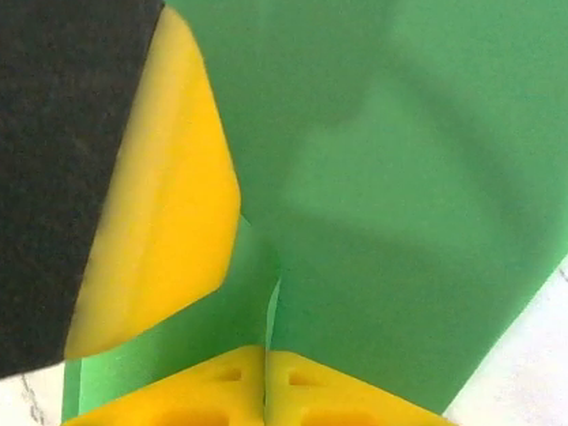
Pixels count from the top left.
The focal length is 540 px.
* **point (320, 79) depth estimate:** 4.3 inches
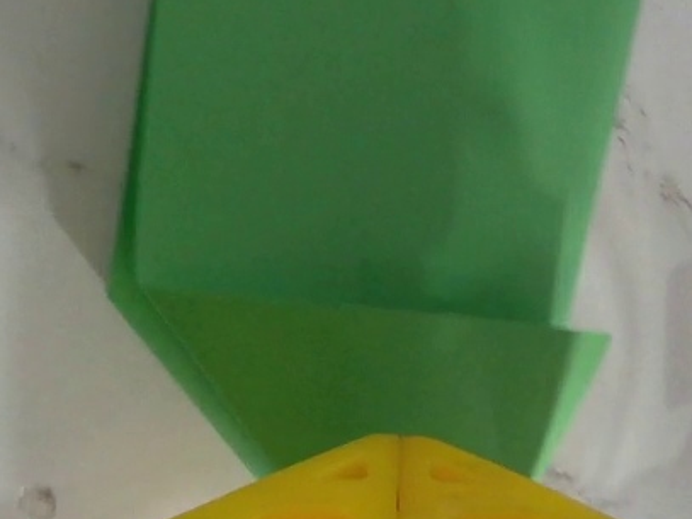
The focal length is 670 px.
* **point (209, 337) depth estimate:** 3.5 inches
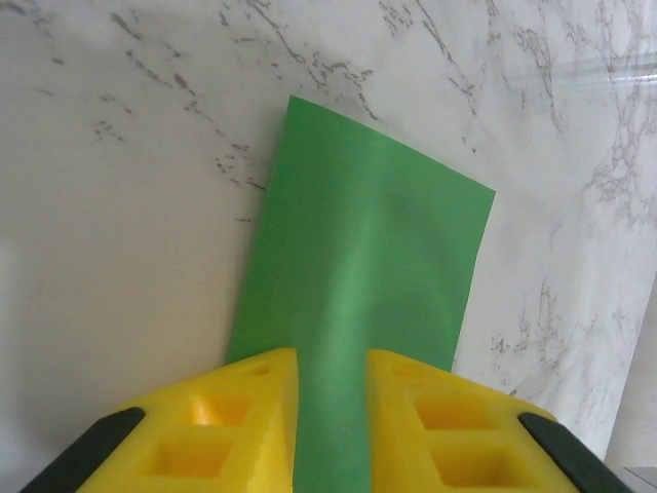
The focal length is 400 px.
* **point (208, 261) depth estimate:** 3.0 inches
